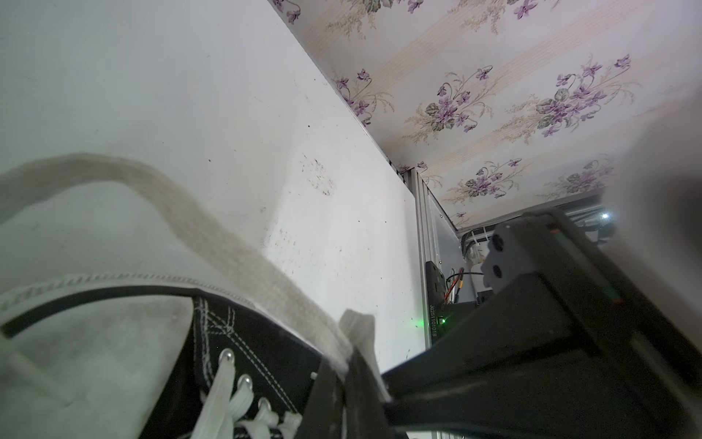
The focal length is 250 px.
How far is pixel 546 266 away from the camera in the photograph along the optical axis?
95 mm

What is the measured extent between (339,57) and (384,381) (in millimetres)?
457

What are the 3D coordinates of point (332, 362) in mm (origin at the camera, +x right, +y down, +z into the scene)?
(-5, 45, 81)

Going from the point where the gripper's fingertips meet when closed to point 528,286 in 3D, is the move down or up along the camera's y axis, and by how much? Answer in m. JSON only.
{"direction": "up", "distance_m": 0.024}

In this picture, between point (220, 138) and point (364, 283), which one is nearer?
point (220, 138)

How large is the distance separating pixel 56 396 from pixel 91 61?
0.150 metres

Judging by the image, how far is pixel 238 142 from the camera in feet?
0.634

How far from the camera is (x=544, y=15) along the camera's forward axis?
36.0cm

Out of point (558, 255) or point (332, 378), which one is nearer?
point (332, 378)

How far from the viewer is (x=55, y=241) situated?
0.335ft

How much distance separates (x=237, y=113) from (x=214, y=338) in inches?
6.36

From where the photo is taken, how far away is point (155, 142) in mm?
144

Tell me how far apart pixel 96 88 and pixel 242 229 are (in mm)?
103

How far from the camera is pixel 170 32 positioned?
175mm

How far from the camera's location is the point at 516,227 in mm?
107

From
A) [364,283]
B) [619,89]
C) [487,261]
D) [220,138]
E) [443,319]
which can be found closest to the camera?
[487,261]

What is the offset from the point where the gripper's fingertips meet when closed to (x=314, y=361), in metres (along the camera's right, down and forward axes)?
(-0.020, 0.034, 0.057)

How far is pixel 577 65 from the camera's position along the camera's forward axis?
40.1 cm

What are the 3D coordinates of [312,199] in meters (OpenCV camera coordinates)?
(-0.034, -0.016, 0.246)

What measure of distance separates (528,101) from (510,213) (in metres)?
0.313

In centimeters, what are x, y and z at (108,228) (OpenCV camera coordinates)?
(-11.3, 0.5, 11.6)

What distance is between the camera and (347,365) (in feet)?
0.262

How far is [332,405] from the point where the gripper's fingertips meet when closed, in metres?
0.032

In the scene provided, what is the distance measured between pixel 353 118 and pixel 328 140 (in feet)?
0.339

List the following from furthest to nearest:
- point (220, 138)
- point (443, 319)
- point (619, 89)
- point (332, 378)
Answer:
point (619, 89) > point (443, 319) > point (220, 138) > point (332, 378)

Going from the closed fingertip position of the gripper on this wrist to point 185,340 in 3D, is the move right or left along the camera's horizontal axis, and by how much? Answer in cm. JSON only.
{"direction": "left", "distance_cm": 6.4}

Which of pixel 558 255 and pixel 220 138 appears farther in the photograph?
pixel 220 138
